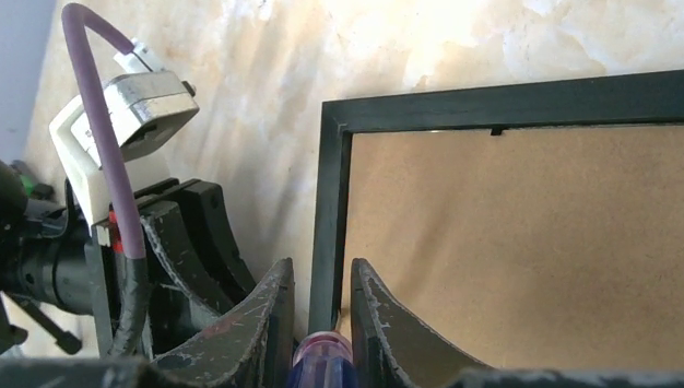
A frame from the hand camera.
the depth at pixel (466, 202)? A rough figure will do.
8 inches from the camera.

the depth at pixel (627, 293)? A rough figure will do.
6 inches from the camera.

the depth at pixel (390, 151)? A rough figure will do.
9 inches from the camera.

the depth at pixel (463, 250)? A rough figure will do.
8 inches from the camera.

the depth at pixel (577, 121)? A rough figure will do.
7 inches from the camera.

the depth at pixel (306, 183)? A rough figure will do.
10 inches from the camera.

